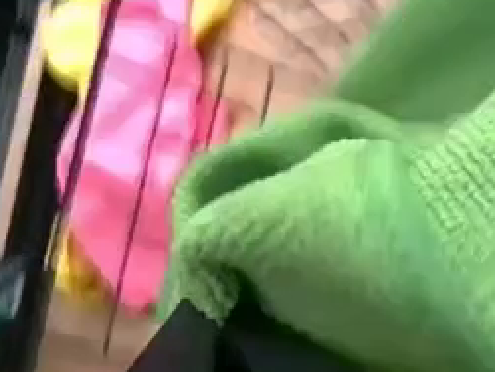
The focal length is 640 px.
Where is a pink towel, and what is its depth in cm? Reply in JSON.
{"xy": [151, 93], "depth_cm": 44.3}
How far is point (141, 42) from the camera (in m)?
0.464
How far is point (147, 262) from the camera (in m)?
0.428
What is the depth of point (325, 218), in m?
0.084
